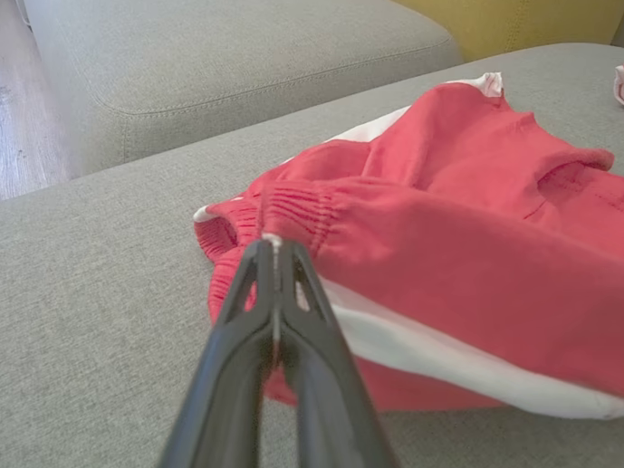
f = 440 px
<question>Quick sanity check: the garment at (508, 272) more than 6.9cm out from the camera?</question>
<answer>yes</answer>
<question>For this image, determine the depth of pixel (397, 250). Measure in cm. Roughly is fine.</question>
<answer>12cm</answer>
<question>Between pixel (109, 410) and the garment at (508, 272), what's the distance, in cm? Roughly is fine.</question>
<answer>16cm</answer>
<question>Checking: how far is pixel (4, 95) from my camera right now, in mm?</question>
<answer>1193mm</answer>
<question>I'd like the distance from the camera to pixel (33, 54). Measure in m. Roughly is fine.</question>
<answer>1.42m</answer>
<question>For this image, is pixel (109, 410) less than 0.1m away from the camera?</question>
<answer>no</answer>
